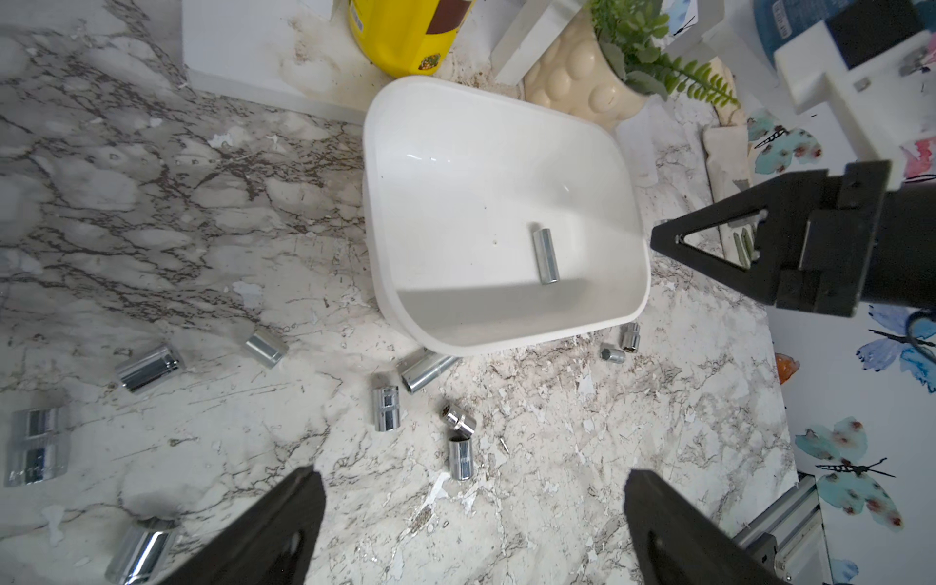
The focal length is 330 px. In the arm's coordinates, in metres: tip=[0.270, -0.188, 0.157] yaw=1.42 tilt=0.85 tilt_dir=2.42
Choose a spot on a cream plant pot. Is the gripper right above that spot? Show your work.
Cream plant pot: pixel (583, 81)
Where the gripper would land: (356, 423)
Offset right in the picture ≈ 0.142 m
Offset up in the picture ≈ 0.249 m
Picture right, in the arm's axes = (cos(yaw), sin(yaw)) = (cos(1.42), sin(1.42)) = (0.150, 0.989)
Picture up, in the arm's axes = (-sin(yaw), cos(yaw)) = (-0.989, 0.150)
Move = offset right × picture right + offset up × picture up = 0.142 × (0.150, 0.989) + 0.249 × (-0.989, 0.150) = (-0.225, 0.178) m
New position = tip + move = (0.270, -0.188) + (-0.225, 0.178) = (0.045, -0.010) m
Distance to move = √((-0.225)² + 0.178²) = 0.287 m
Lined up (within 0.02 m)? 0.287 ≥ 0.02, so no
